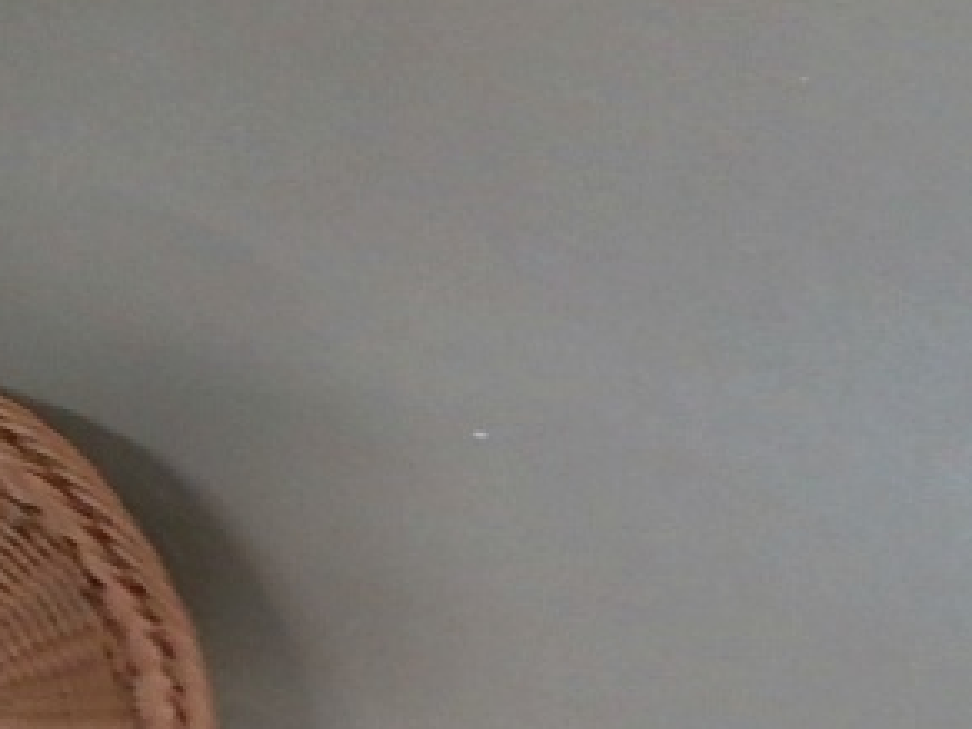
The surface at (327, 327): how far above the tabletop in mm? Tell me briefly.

The surface at (327, 327) is 0 millimeters above the tabletop.

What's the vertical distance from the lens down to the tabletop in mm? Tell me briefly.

The lens's height over the tabletop is 462 millimeters.

